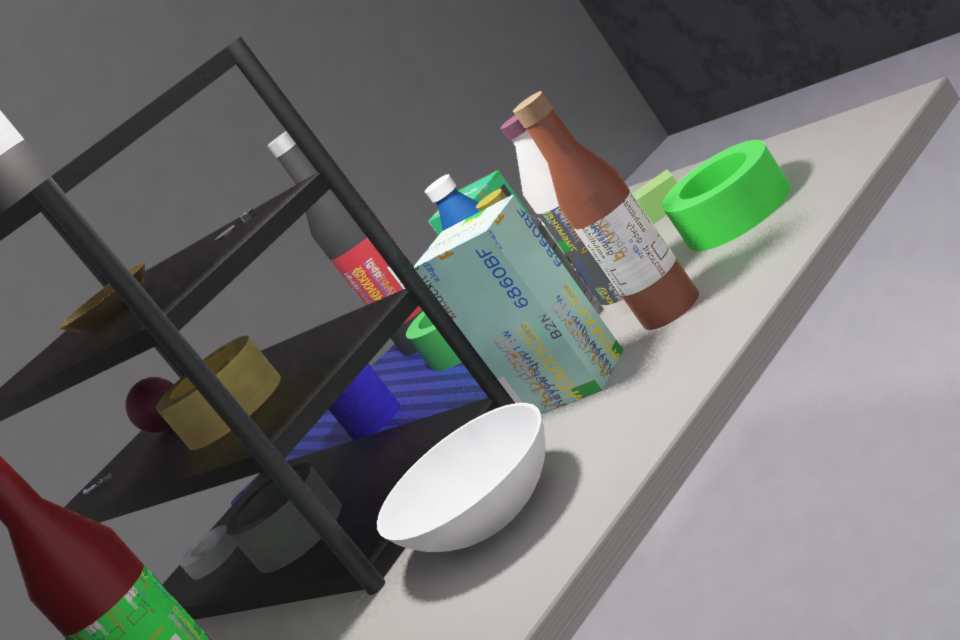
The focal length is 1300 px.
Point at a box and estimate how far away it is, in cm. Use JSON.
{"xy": [520, 307], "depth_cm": 110.5}
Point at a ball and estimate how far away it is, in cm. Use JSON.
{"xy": [146, 404], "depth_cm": 129.3}
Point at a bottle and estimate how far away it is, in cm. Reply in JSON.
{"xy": [610, 221], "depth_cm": 112.3}
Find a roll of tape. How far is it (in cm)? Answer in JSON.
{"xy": [280, 525], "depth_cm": 118.2}
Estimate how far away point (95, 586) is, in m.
0.93
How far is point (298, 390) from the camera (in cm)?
112.8
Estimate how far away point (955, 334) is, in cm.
251.5
